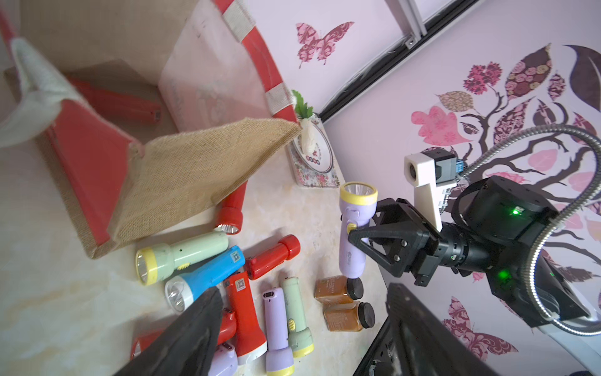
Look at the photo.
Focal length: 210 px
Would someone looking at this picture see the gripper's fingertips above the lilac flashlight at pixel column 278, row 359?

yes

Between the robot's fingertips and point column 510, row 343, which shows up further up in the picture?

the robot's fingertips

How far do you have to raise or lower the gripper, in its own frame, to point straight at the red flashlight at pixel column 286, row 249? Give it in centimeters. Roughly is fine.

down by 23 cm

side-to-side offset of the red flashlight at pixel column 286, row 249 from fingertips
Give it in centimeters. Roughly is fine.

left by 3 cm

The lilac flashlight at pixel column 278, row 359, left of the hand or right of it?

left

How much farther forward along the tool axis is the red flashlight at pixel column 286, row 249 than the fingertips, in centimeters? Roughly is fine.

around 27 cm

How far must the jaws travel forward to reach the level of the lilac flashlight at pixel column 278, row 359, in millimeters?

around 115 mm

